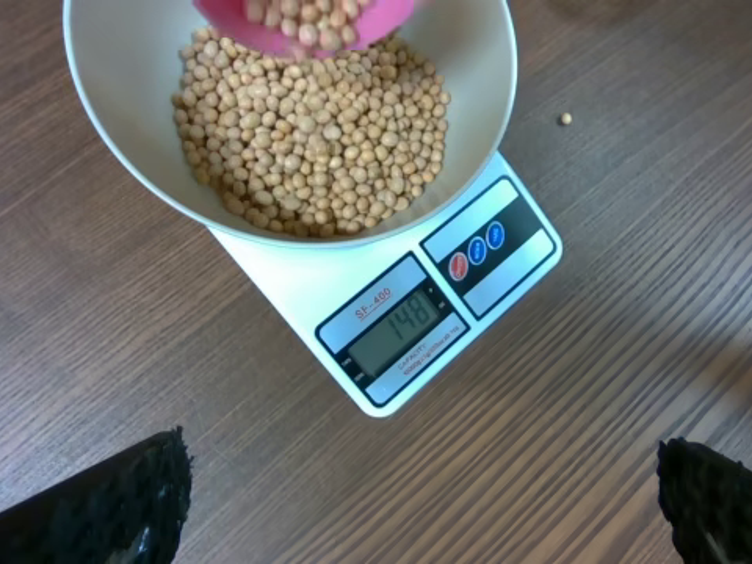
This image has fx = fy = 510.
The gripper's remaining advance to be level with the scale seen at x=403, y=328 is 0.17 meters.
Measured at the fingertips, my distance to the bowl seen at x=486, y=94 is 0.18 meters.
Compared with the fingertips, the scale seen at x=403, y=328 sits off to the side by 0.02 meters left.
